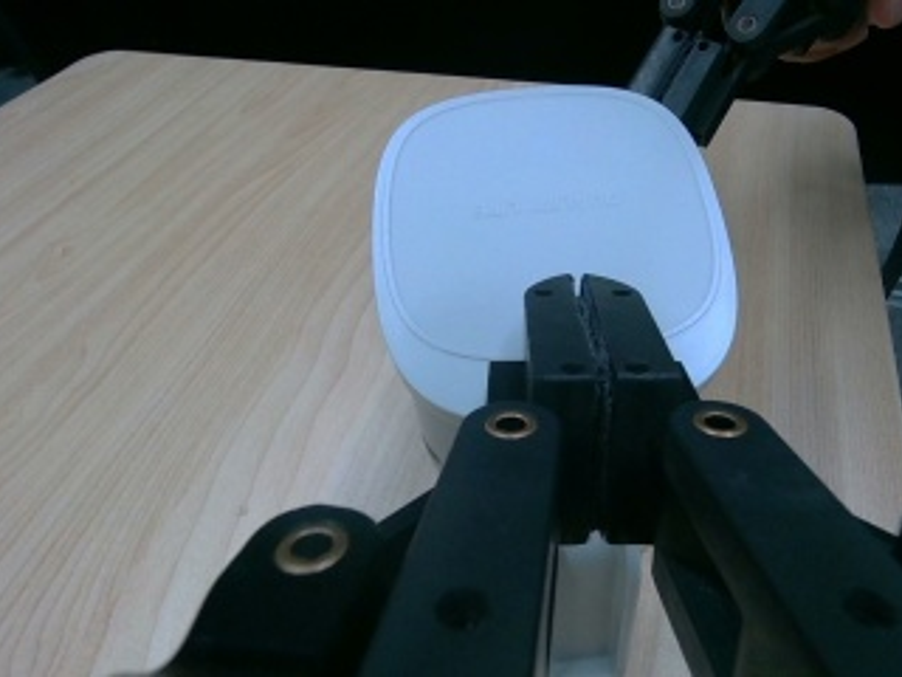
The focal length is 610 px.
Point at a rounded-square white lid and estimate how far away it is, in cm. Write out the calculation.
Location: (548, 212)
Edge pixels: (375, 298), (717, 201)
Size in the image = sqrt((717 - 375)**2 + (298 - 201)**2) = 355 px
Actual size ~ 7.8 cm
Distance from the camera = focal length * actual size / size in the image = 610 * 7.8 / 355 = 13.4 cm
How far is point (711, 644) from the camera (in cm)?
6.8
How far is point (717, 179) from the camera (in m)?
0.36
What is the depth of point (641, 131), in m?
0.15
